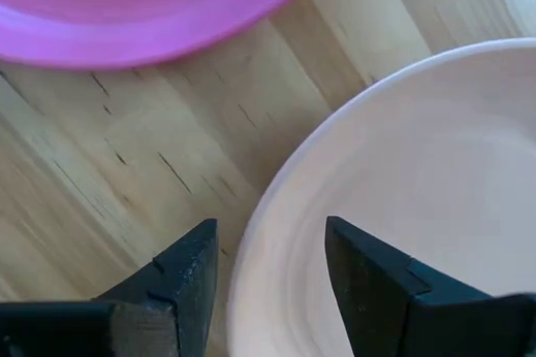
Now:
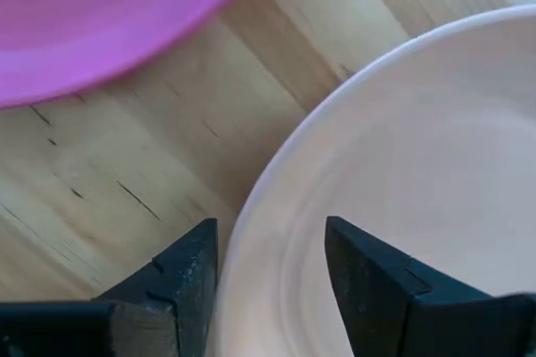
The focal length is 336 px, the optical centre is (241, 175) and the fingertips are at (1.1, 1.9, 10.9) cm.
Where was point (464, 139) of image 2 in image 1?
[471, 152]
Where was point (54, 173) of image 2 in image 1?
[104, 138]
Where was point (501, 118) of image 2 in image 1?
[504, 136]
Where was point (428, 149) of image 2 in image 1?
[438, 156]
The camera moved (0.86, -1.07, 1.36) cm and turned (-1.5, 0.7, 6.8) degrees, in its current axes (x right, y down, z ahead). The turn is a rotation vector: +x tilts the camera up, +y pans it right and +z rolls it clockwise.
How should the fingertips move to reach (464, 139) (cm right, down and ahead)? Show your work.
Match in image 1: (471, 152)
Lens distortion: small
Corrected for the turn = (471, 152) rotated by (1.5, -0.7, -6.8) degrees = (461, 117)
Shift in y = 117 - 139 = -22 px
Pixels from centre = 117 - 175 = -58 px
Depth = (focal length · move down - pixels from centre · move ahead) / shift = (336 · (-1.07) - (-58) · 1.36) / (-22) = (-359.52 - (-78.88)) / (-22) = -280.64 / (-22) = 12.8 cm
Right of the camera = (x - centre x) · depth / focal length = (464 - 241) · 12.8 / 336 = 8.5 cm
Down from the camera = (y - centre y) · depth / focal length = (139 - 175) · 12.8 / 336 = -1.4 cm
From the fingertips = (right, down, depth) - fingertips = (8.5, -1.4, 12.8) - (1.1, 1.9, 10.9) = (7.4, -3.3, 1.9) cm
Between the fingers? no
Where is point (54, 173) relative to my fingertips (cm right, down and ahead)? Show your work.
Match in image 1: (104, 138)
Lens distortion: small
Corrected for the turn = (104, 138) rotated by (1.5, -0.7, -6.8) degrees = (95, 146)
Shift in x = 95 - 54 = 41 px
Pixels from centre = 95 - 241 = -146 px
Depth = (focal length · move right - pixels from centre · move ahead) / shift = (336 · 0.86 - (-146) · 1.36) / 41 = (288.96 - (-198.56)) / 41 = 487.52 / 41 = 11.9 cm
Right of the camera = (x - centre x) · depth / focal length = (54 - 241) · 11.9 / 336 = -6.6 cm
Down from the camera = (y - centre y) · depth / focal length = (173 - 175) · 11.9 / 336 = -0.1 cm
From the fingertips = (right, down, depth) - fingertips = (-6.6, -0.1, 11.9) - (1.1, 1.9, 10.9) = (-7.7, -2.0, 1.0) cm
Between the fingers? no
